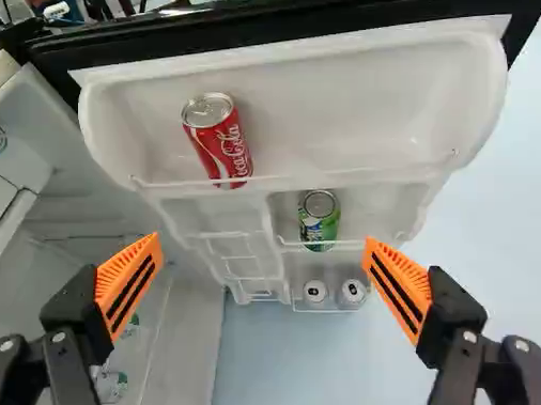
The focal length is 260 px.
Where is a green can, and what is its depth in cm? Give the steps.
Pixel: (318, 205)
Edges: (299, 221), (338, 221)
Apparent span = 338 - 299 = 39 px
Physical span ≈ 5.6 cm
Depth = focal length × physical span / apparent span = 260 × 5.6 / 39 = 37.3 cm
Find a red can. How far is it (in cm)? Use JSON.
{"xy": [214, 128], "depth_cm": 24.1}
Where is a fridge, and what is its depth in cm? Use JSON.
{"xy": [366, 86], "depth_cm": 26.2}
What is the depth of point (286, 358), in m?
0.685
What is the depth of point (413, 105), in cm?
28.1
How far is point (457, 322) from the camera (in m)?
0.107
